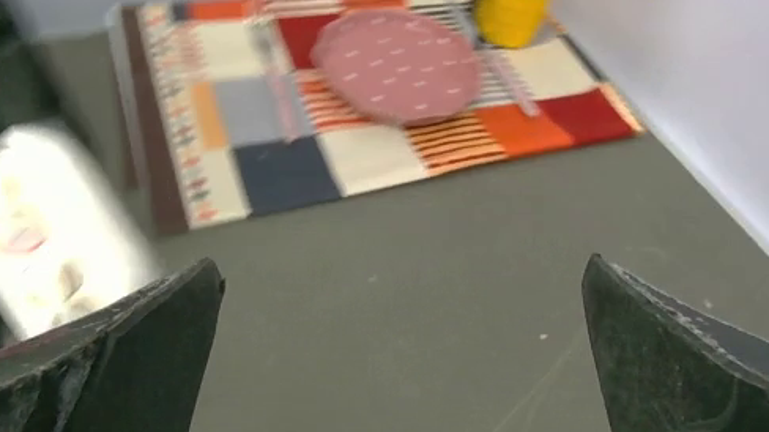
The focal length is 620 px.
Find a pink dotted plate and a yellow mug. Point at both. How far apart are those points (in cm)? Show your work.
Pink dotted plate: at (397, 65), depth ≈ 73.5 cm
Yellow mug: at (509, 13), depth ≈ 76.6 cm
Gap in the image plane ≈ 15.5 cm
Depth gap = 76.6 - 73.5 = 3.1 cm
Straight-line distance = √(gap in the image plane² + depth gap²) = √(15.5² + 3.1²) = 15.8 cm
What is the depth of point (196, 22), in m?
0.716
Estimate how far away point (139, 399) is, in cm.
10.5
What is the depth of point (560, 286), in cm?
59.1
